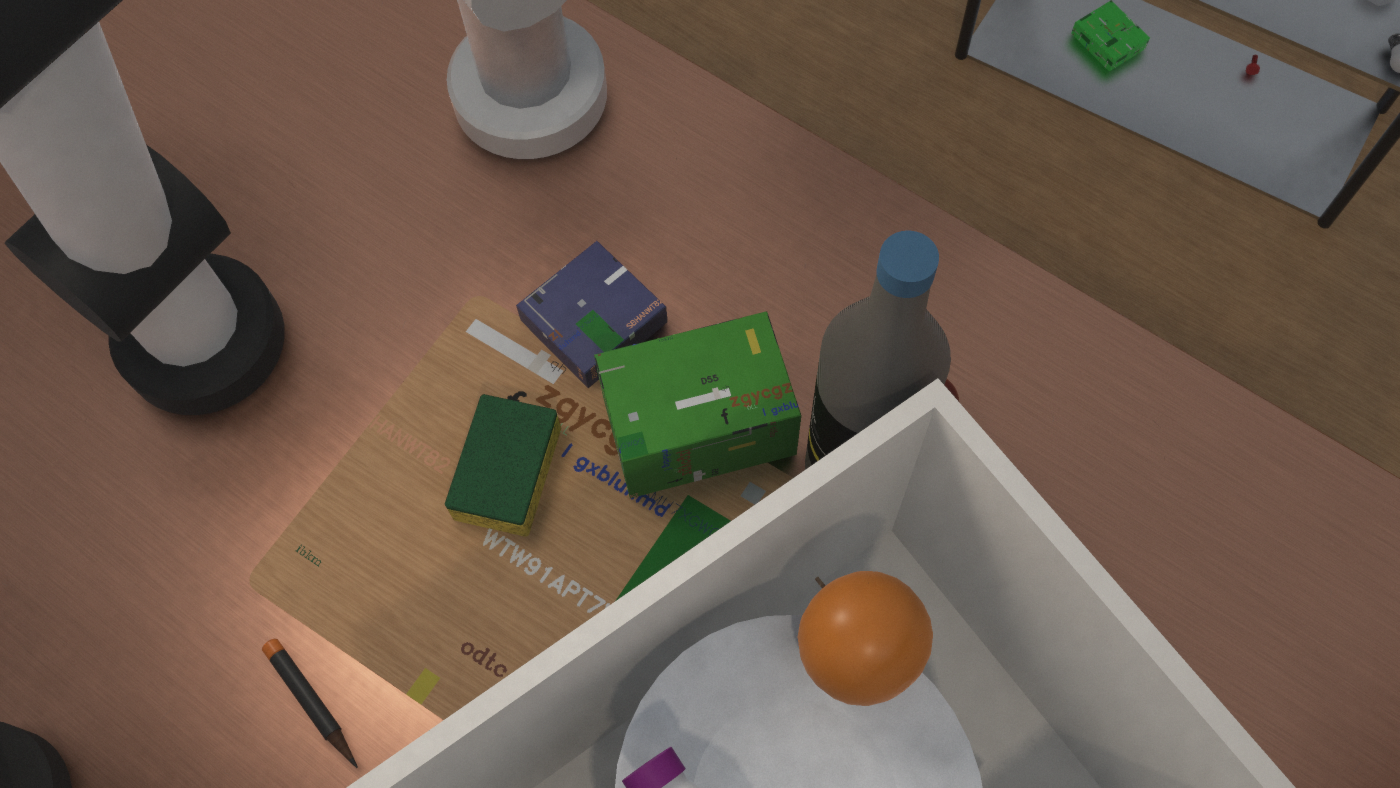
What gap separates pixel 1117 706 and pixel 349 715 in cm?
48.9

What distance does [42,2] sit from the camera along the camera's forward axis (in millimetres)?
516

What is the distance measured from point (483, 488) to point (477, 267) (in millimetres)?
196

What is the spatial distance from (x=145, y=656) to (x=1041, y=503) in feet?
1.983

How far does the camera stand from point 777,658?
0.759m

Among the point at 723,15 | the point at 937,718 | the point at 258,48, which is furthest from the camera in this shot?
the point at 723,15

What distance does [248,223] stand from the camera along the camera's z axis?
1.051 metres

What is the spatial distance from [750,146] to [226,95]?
43.1 cm

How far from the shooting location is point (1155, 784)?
776mm

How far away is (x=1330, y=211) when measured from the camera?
1863 mm

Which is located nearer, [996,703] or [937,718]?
[937,718]

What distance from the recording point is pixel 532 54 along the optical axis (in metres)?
0.993

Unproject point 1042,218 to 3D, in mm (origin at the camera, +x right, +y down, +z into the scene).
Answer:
(487, -249, 1913)

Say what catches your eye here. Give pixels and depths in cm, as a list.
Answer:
- sponge [503,465]: 93.0 cm
- bottle [879,347]: 74.1 cm

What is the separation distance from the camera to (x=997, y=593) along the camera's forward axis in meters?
0.822

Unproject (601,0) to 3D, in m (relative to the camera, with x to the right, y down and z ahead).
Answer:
(-0.153, -0.610, 2.088)

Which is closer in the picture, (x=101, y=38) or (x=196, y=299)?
(x=101, y=38)

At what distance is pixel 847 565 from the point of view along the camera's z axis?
926 mm
